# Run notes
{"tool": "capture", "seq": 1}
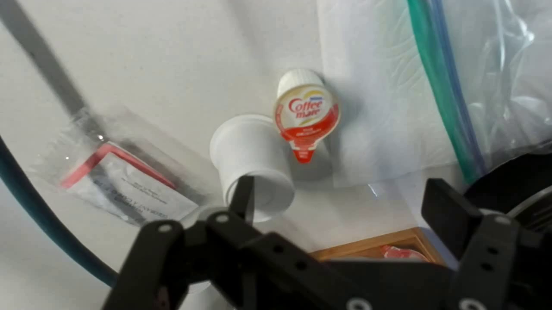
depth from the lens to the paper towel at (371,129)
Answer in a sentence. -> The depth at the paper towel at (371,129) is 204 millimetres.
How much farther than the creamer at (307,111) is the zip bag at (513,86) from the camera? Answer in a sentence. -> The front-to-back separation from the creamer at (307,111) back to the zip bag at (513,86) is 48 millimetres.
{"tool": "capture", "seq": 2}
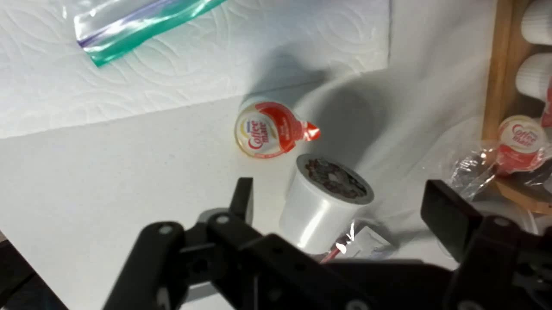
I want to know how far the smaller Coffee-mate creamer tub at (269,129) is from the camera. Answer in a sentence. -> The estimated depth of the smaller Coffee-mate creamer tub at (269,129) from the camera is 168 millimetres.
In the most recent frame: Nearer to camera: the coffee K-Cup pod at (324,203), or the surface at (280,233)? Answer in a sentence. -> Comparing the coffee K-Cup pod at (324,203) with the surface at (280,233), the nearer to the camera is the coffee K-Cup pod at (324,203).
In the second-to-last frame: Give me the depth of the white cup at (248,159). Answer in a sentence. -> Measured from the camera, the white cup at (248,159) is 158 millimetres away.
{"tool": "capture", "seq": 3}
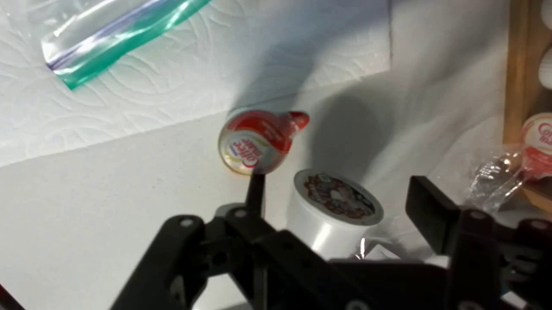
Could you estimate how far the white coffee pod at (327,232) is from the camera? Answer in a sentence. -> The distance from the camera to the white coffee pod at (327,232) is 150 millimetres.
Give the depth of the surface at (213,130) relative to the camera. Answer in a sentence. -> Measured from the camera, the surface at (213,130) is 173 millimetres away.
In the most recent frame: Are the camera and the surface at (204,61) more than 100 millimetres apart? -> Yep.
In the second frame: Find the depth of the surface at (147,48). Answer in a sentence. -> The camera sees the surface at (147,48) at a depth of 169 millimetres.
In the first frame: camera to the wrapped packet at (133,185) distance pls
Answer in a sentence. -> From the lens, the wrapped packet at (133,185) is about 188 millimetres away.
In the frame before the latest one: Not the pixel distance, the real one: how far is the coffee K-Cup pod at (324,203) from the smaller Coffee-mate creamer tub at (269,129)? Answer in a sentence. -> The distance of the coffee K-Cup pod at (324,203) from the smaller Coffee-mate creamer tub at (269,129) is about 49 millimetres.
